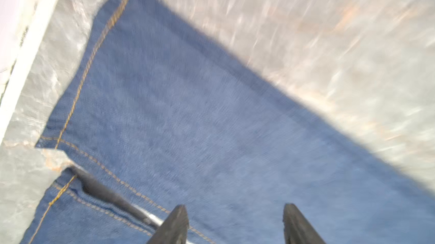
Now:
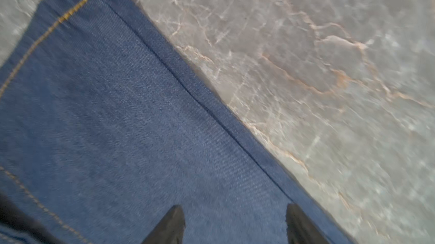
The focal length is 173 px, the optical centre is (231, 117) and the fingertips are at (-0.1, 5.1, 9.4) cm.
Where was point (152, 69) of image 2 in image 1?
[180, 49]
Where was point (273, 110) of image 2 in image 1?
[287, 60]
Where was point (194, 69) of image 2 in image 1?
[213, 41]
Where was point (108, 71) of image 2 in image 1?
[148, 59]
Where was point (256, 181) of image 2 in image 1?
[286, 126]
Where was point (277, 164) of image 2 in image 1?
[302, 107]
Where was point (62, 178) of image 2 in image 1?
[130, 152]
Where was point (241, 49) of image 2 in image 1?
[248, 13]
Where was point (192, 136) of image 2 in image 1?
[223, 97]
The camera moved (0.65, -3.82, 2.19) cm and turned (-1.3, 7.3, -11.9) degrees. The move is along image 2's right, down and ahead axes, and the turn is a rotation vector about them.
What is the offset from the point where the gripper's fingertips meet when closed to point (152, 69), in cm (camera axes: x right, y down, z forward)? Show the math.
Match in image 1: (180, 49)
Lens distortion: small
Corrected for the turn = (180, 49) rotated by (1.3, -7.3, 11.9) degrees = (171, 30)
Parallax in y = 30 - 69 = -39 px
Pixels from centre = 30 - 117 = -87 px
Depth = (focal length × move down - pixels from centre × move ahead) / parallax = (173 × (-3.82) - (-87) × 2.19) / (-39) = (-660.86 - (-190.53)) / (-39) = -470.33 / (-39) = 12.1 cm
Right of the camera ≈ -5.5 cm
Down from the camera ≈ -3.1 cm
Offset = (right, down, depth) - fingertips = (-5.5, -3.1, 12.1) - (-0.1, 5.1, 9.4) = (-5.4, -8.2, 2.7) cm
If I closed now, would that point be between the fingertips? no
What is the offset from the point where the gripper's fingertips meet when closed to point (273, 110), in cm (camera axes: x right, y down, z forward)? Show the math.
Match in image 1: (287, 60)
Lens distortion: small, but non-square pixels can throw off triangulation
Depth by eye ≈ 14.0 cm
Right of the camera = (x - centre x) × depth / focal length = (273 - 231) × 14.0 / 173 = 3.4 cm
Down from the camera = (y - centre y) × depth / focal length = (110 - 117) × 14.0 / 173 = -0.6 cm
Offset = (right, down, depth) - fingertips = (3.4, -0.6, 14.0) - (-0.1, 5.1, 9.4) = (3.5, -5.7, 4.6) cm
If I closed now, would that point be between the fingertips? no
